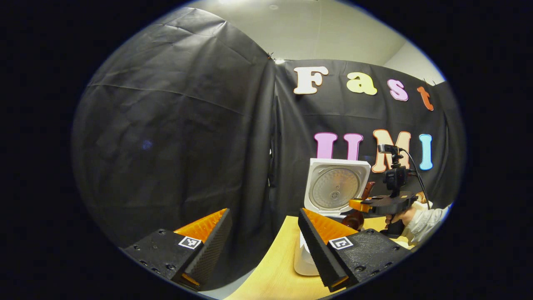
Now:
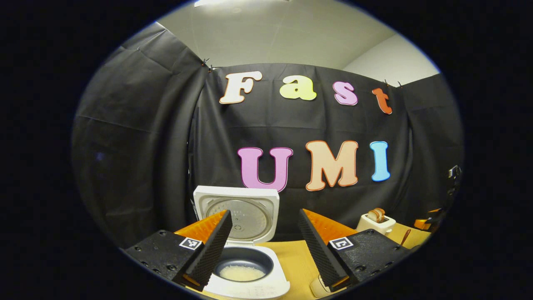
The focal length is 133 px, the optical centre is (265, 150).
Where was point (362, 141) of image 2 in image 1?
[413, 133]
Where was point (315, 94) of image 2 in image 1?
[375, 90]
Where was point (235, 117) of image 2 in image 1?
[310, 106]
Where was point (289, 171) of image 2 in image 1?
[359, 154]
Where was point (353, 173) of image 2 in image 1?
[407, 160]
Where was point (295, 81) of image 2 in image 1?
[358, 77]
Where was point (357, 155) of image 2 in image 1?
[410, 144]
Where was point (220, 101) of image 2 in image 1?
[295, 91]
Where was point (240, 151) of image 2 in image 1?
[316, 136]
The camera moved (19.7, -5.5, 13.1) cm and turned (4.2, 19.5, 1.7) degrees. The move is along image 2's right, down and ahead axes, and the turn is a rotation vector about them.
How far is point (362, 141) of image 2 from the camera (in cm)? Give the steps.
Match in image 1: (413, 133)
Lens distortion: too large to triangulate
Depth ≈ 64.6 cm
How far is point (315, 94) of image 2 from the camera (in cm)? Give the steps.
Match in image 1: (375, 90)
Lens distortion: too large to triangulate
Depth ≈ 70.8 cm
